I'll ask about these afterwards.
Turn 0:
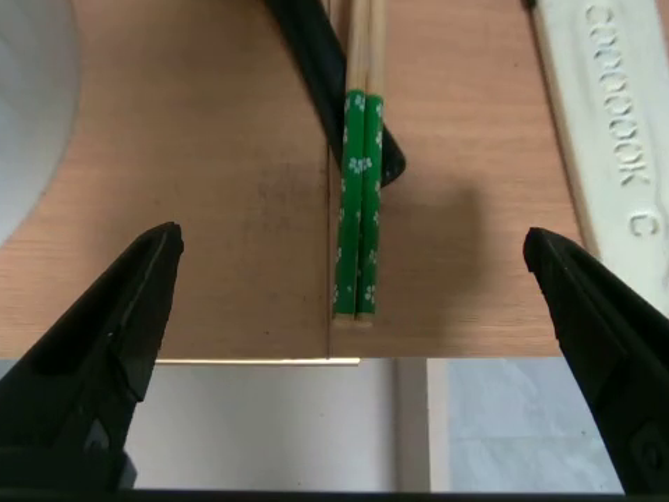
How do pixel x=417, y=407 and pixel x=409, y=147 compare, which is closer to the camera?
pixel x=409, y=147
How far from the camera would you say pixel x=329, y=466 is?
0.551 m
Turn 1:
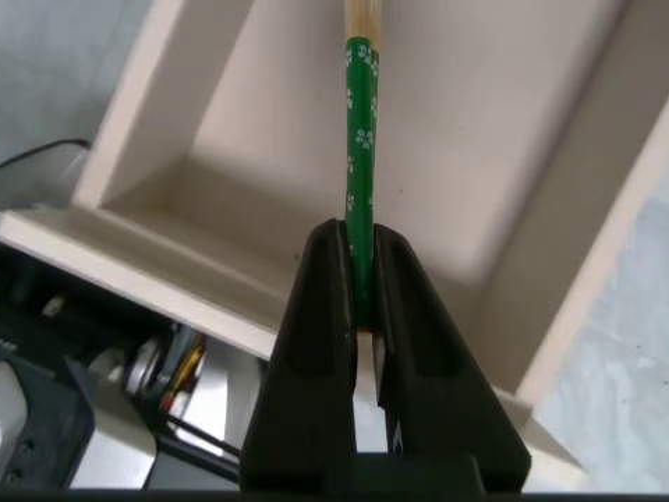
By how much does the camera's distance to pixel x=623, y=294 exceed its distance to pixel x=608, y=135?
0.501 m
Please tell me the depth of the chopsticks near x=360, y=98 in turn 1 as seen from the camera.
0.132 m
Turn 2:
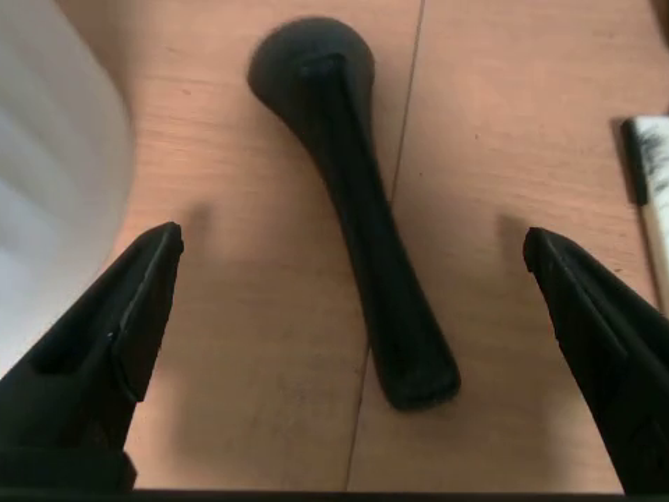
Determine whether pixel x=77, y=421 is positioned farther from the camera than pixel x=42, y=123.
no
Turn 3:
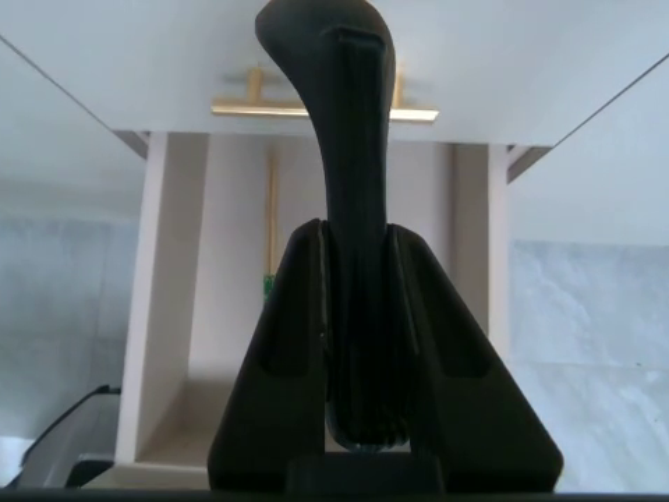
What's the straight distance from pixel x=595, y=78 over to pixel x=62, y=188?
0.657 m
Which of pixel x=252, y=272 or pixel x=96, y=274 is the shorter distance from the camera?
pixel x=252, y=272
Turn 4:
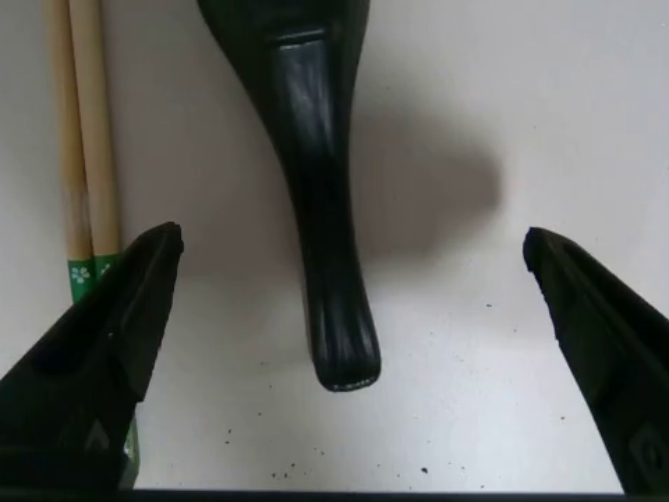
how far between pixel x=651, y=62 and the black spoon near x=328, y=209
0.120 m
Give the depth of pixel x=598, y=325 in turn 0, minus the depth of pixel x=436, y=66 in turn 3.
-0.229 m
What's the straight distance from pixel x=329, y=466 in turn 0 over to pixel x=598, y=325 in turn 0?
0.524 m
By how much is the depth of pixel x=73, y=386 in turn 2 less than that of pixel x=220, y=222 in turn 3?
0.524 m
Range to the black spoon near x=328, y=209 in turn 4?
0.135 m
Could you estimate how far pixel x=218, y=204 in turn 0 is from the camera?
0.186 m
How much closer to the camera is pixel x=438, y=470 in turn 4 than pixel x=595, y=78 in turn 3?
0.168 m
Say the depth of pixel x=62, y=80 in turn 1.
0.825 m
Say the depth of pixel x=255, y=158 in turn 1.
0.451 m
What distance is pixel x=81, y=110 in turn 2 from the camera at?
0.137 m
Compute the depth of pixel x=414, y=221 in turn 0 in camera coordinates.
0.197 m
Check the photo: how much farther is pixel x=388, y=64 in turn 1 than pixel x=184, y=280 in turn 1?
0.157 m
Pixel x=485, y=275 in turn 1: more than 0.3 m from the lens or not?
yes
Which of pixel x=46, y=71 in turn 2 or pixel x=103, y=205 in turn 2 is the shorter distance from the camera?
pixel x=46, y=71 in turn 2
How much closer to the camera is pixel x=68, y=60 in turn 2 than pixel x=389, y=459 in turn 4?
0.037 m
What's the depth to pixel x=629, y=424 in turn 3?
0.938 m
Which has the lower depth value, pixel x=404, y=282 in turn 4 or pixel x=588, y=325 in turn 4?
pixel x=588, y=325 in turn 4
